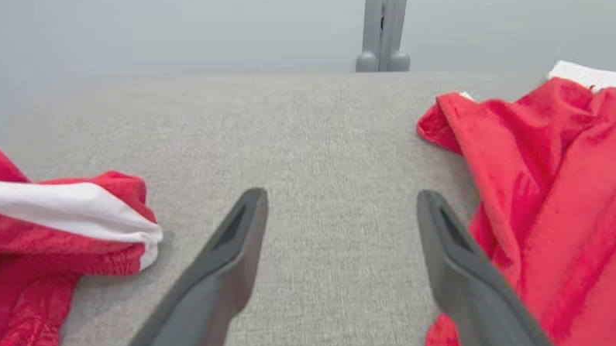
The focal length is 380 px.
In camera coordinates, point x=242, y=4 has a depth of 67.3 cm.
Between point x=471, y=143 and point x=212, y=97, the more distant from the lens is point x=212, y=97.
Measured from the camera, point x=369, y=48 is 74.0 cm away.
